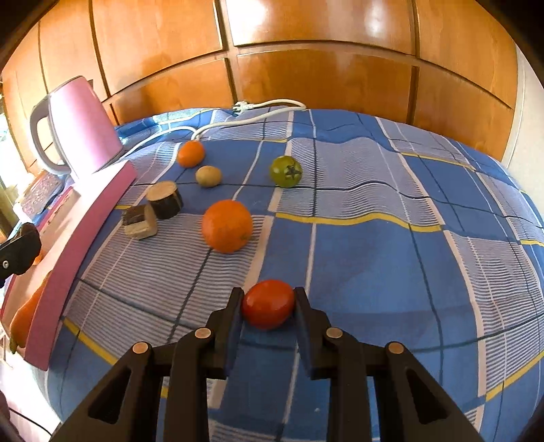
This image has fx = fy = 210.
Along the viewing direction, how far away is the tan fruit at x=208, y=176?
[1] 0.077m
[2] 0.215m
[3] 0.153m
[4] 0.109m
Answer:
[2]
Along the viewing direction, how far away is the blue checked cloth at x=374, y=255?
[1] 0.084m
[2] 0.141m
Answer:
[2]
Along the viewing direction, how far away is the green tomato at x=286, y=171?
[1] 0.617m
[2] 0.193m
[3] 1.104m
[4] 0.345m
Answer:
[2]
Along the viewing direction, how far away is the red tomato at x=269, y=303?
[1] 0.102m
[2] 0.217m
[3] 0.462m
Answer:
[1]
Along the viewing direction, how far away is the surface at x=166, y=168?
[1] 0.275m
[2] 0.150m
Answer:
[1]
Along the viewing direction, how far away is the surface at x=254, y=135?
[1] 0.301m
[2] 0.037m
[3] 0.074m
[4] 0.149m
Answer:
[1]
